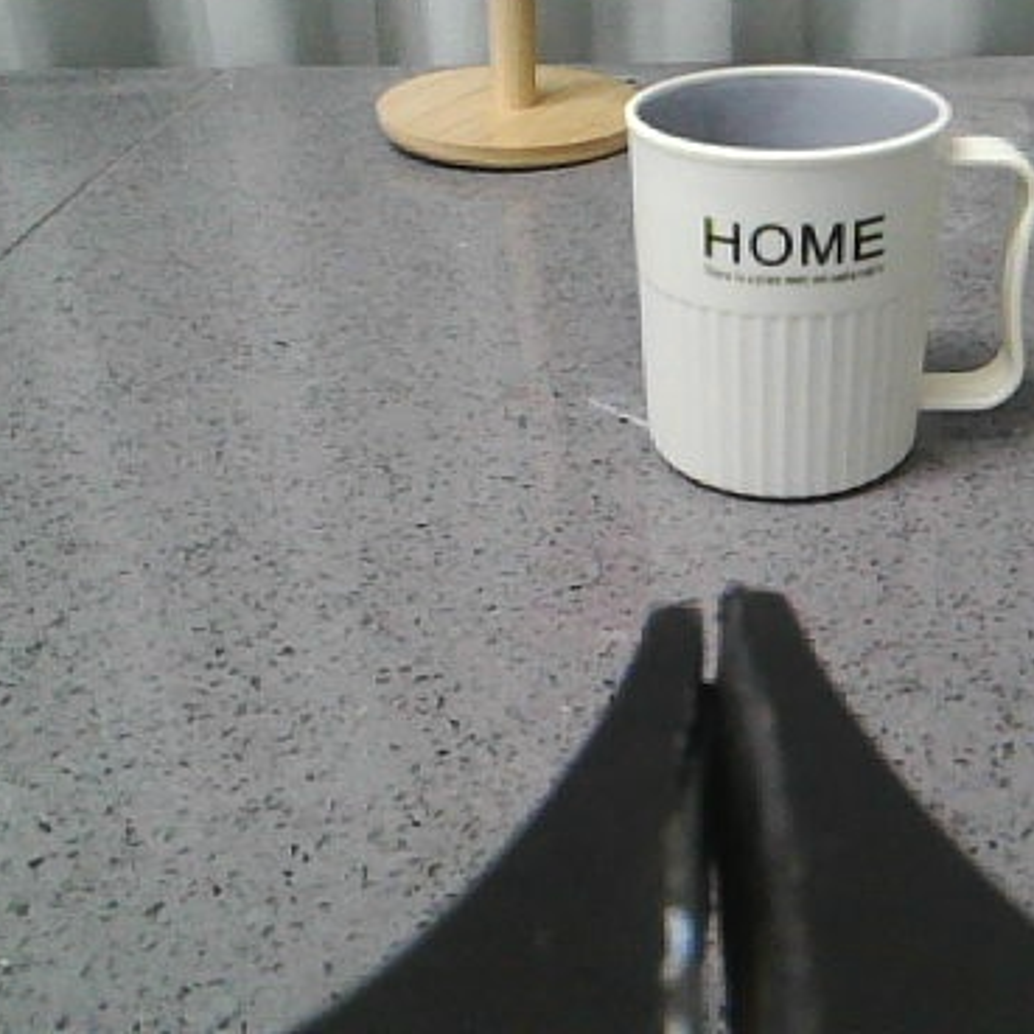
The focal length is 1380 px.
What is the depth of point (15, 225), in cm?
54.7
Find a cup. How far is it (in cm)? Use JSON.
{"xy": [786, 180], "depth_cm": 32.0}
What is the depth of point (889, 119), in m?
0.376
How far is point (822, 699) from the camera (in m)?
0.094
